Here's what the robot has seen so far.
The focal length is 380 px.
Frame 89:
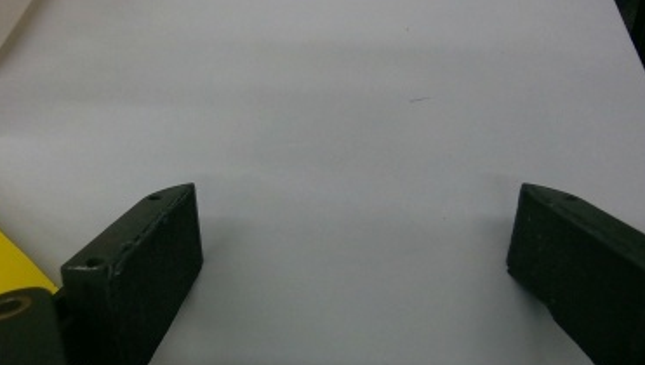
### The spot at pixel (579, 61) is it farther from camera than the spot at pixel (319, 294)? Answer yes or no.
yes

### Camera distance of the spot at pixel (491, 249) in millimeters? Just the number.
102

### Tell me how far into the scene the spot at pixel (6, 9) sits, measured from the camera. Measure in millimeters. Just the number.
127

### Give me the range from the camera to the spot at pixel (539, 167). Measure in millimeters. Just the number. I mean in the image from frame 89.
113

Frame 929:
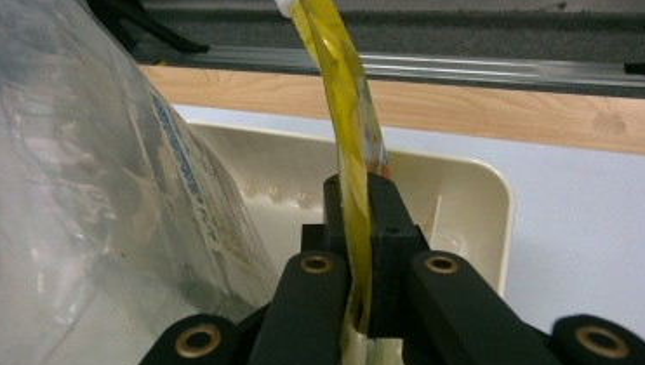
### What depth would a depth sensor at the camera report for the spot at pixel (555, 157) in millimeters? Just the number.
297

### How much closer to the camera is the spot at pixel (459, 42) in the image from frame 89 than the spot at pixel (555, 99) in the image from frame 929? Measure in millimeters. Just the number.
208

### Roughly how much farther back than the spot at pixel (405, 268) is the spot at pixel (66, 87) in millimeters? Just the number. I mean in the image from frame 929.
40

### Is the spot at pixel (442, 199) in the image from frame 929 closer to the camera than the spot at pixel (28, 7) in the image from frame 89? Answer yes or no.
no

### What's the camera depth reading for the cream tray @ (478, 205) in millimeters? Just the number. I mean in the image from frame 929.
225

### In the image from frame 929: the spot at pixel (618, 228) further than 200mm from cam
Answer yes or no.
yes

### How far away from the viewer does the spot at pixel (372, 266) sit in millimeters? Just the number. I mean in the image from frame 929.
79

